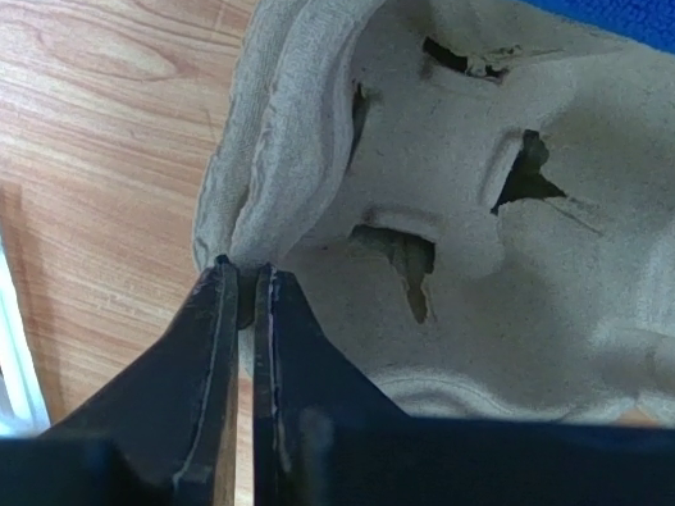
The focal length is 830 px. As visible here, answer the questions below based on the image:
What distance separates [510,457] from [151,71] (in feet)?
0.755

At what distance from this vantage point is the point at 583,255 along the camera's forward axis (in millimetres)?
189

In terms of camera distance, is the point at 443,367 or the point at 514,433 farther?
the point at 443,367

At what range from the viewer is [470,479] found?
0.034 metres

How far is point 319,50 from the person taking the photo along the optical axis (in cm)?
13.8

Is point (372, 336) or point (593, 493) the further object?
point (372, 336)

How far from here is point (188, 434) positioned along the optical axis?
0.077 meters

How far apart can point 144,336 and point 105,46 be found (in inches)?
4.13

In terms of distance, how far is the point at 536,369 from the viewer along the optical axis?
182 millimetres

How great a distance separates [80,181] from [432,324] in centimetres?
13.9

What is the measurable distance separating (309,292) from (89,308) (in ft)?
0.457

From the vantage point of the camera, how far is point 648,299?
0.595 ft

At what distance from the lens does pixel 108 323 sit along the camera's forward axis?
0.952 feet

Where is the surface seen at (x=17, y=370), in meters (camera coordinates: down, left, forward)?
(0.042, 0.114, 0.287)

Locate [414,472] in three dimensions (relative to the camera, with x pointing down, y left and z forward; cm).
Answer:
(0.9, -0.3, 3.4)

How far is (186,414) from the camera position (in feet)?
0.271

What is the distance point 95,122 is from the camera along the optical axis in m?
0.255

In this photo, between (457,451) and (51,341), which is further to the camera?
(51,341)

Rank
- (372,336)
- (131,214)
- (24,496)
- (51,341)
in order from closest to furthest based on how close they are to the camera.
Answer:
(24,496), (372,336), (131,214), (51,341)

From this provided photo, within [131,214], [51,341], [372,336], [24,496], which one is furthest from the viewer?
[51,341]

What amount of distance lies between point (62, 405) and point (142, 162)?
107 mm

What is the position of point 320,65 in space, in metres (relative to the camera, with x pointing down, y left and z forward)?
(-0.032, 0.003, 0.139)

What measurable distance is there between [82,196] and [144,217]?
0.071ft
